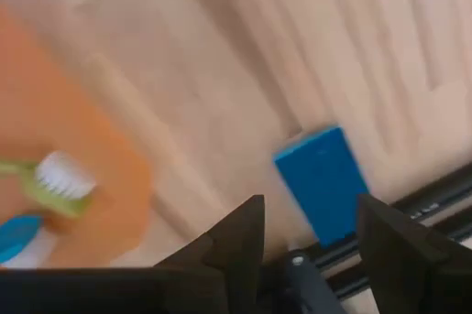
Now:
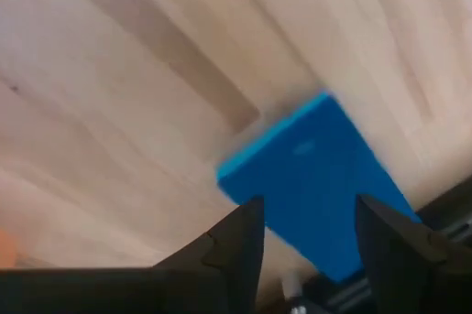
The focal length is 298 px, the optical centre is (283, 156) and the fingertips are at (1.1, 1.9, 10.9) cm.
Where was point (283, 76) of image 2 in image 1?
[316, 110]
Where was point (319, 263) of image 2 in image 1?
[317, 228]
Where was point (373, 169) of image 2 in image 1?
[356, 178]
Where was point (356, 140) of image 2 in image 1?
[348, 158]
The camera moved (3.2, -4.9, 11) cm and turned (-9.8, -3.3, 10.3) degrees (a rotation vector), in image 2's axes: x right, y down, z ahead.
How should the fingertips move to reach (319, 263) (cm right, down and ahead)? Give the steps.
Same point in image 1: (317, 228)
Lens distortion: small
Without the rotation = (317, 228) rotated by (9.8, 3.3, -10.3) degrees = (341, 168)
Disparity in y = 168 - 263 = -95 px
Pixels from centre = 168 - 156 = 12 px
Depth = (focal length × move down - pixels from centre × move ahead) / disparity = (298 × (-4.9) - 12 × 11) / (-95) = (-1460.2 - 132) / (-95) = -1592.2 / (-95) = 16.8 cm
Right of the camera = (x - centre x) × depth / focal length = (319 - 283) × 16.8 / 298 = 2.0 cm
Down from the camera = (y - centre y) × depth / focal length = (263 - 156) × 16.8 / 298 = 6.0 cm
Offset = (right, down, depth) - fingertips = (2.0, 6.0, 16.8) - (1.1, 1.9, 10.9) = (0.9, 4.1, 5.9) cm
If I closed now, would that point be between the fingertips? no
